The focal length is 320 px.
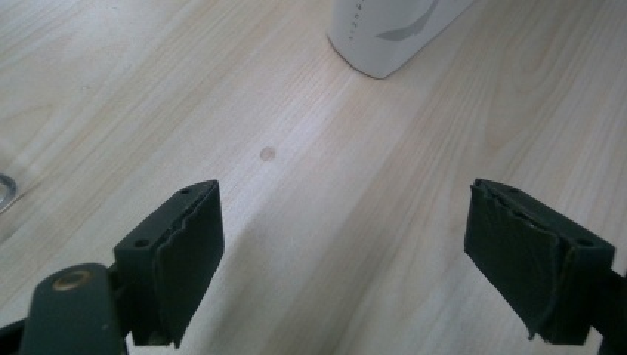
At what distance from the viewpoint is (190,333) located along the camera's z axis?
0.359 feet

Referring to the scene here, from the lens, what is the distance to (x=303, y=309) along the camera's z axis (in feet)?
0.377

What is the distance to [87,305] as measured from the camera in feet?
0.178

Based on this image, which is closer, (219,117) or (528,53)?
(219,117)

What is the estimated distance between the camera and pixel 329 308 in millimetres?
116

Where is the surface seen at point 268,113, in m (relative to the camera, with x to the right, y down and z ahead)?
(-0.019, -0.028, 0.140)

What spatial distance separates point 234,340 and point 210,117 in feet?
0.288

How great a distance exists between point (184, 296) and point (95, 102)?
107mm

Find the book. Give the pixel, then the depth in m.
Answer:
(392, 33), 0.127 m

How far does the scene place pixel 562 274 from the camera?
0.204ft

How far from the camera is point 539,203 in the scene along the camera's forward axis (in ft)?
0.254

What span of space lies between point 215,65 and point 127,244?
105mm

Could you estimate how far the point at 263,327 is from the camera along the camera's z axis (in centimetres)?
11.2

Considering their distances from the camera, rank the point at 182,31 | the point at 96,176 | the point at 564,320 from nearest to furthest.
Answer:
1. the point at 564,320
2. the point at 96,176
3. the point at 182,31

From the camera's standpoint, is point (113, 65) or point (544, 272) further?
point (113, 65)

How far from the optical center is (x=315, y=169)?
13.3 centimetres

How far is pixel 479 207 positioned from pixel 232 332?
89mm

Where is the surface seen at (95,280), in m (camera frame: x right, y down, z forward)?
(-0.041, 0.020, 0.060)
